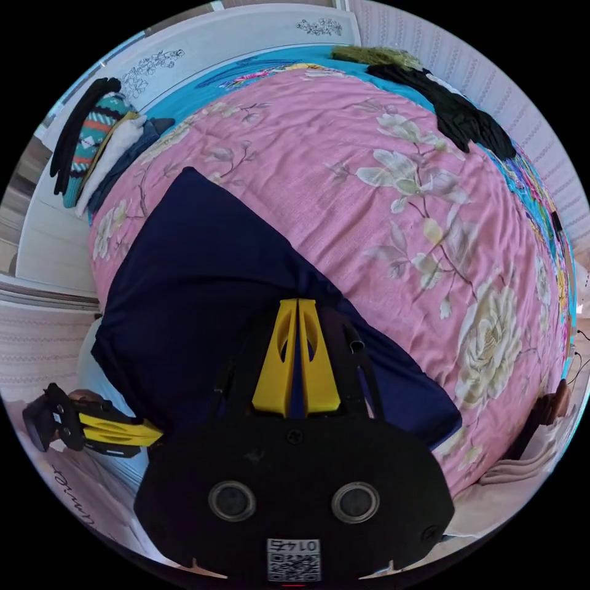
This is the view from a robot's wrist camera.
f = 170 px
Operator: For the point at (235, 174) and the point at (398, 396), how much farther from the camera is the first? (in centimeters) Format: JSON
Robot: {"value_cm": 3.8}
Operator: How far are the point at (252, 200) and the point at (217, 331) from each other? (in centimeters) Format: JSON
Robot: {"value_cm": 16.1}
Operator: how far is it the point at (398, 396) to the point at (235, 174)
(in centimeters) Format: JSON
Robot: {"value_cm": 34.6}
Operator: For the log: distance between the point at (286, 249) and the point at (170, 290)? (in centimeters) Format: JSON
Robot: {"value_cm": 15.0}
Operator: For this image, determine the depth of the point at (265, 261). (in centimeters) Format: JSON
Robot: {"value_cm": 17.6}
